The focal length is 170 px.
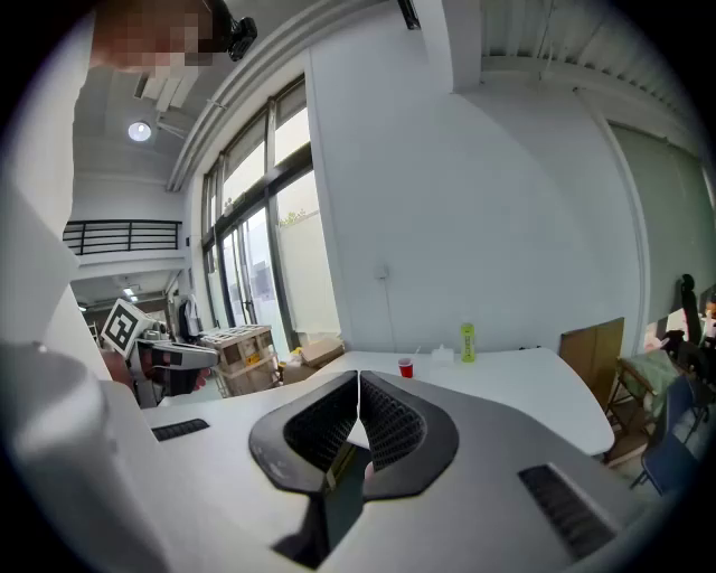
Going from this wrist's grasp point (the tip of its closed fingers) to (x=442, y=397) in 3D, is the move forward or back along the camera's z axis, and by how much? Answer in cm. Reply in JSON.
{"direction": "back", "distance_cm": 4.2}

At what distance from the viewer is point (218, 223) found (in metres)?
2.322

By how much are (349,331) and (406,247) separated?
0.662 meters

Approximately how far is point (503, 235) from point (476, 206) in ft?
0.696

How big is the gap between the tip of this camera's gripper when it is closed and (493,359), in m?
0.826

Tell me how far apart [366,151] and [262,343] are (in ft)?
5.924

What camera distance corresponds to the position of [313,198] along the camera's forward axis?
154.9 cm

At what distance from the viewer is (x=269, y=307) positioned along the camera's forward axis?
194.4 centimetres

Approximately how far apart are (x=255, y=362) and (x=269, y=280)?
3.130 ft

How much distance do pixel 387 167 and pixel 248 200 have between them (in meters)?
1.944

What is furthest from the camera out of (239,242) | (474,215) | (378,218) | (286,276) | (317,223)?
(239,242)

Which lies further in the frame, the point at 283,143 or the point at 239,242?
the point at 239,242

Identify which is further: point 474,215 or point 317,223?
point 317,223

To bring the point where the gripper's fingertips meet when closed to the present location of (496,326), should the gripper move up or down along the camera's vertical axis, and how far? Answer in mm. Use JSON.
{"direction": "down", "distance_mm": 156}

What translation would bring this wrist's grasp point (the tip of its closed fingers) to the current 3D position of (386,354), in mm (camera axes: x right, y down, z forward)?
(166, 340, 844)

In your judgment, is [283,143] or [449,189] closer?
[449,189]

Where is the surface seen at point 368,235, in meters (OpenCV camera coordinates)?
(0.056, -0.321, 1.020)

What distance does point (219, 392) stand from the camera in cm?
132.2

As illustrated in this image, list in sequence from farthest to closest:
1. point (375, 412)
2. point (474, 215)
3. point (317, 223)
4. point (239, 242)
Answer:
point (239, 242), point (317, 223), point (474, 215), point (375, 412)

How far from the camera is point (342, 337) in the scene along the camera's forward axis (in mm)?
1165

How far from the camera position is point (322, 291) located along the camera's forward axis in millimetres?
1553

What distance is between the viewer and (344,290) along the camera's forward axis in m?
1.122

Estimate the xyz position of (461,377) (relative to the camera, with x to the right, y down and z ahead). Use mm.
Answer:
(406, 359, 568)

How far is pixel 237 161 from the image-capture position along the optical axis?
7.089ft

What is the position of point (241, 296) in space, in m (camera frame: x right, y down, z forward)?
(-1.715, 0.124, 2.163)

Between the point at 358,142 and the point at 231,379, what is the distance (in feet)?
6.817

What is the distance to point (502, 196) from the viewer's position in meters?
0.674
